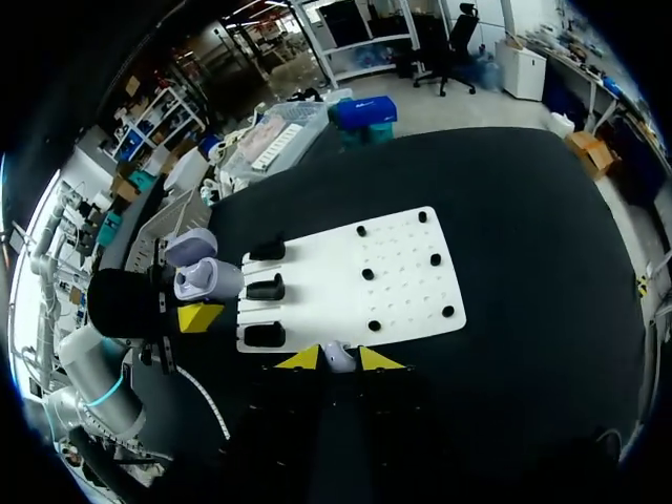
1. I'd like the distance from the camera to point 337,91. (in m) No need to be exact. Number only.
1.28
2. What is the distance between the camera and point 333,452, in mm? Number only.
192
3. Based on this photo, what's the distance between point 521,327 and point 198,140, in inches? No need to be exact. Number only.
146
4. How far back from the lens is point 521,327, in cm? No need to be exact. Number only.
18
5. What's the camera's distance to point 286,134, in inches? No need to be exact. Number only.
27
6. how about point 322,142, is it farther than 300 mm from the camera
Yes
